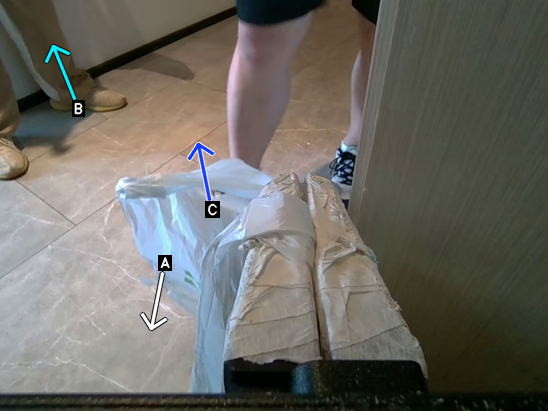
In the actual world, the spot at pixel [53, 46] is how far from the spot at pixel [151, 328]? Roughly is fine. About 108 centimeters
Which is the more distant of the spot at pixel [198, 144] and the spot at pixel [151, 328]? The spot at pixel [198, 144]
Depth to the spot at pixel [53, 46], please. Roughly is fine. About 129 centimeters
